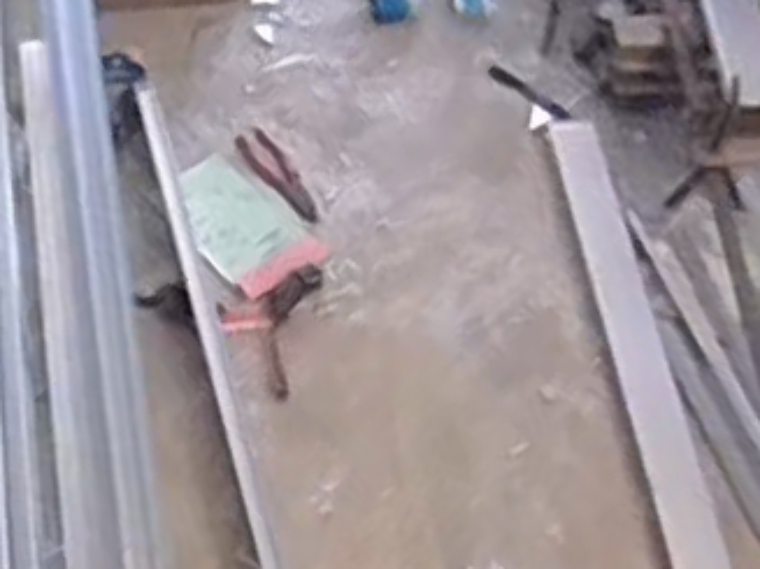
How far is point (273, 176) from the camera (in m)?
1.76
